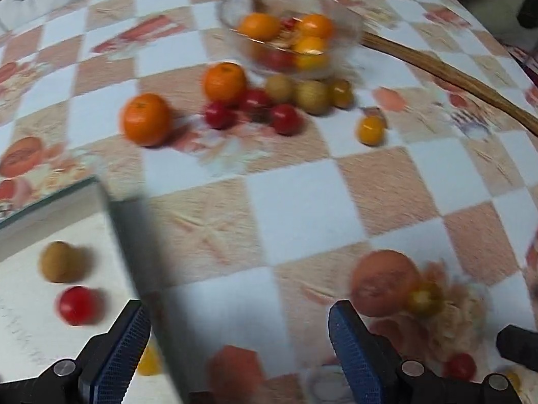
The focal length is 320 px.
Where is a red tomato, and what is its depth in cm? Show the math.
Location: (285, 118)
Endpoints: (286, 103), (286, 135)
Apparent size = 135 − 103 = 32 px
Physical size ≈ 2.3 cm
Depth = focal length × physical size / apparent size = 320 × 2.3 / 32 = 23.0 cm
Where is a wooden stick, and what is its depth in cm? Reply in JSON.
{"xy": [424, 61], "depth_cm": 25.7}
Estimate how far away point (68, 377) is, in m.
0.069
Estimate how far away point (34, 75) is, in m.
0.271
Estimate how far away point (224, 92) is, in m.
0.216
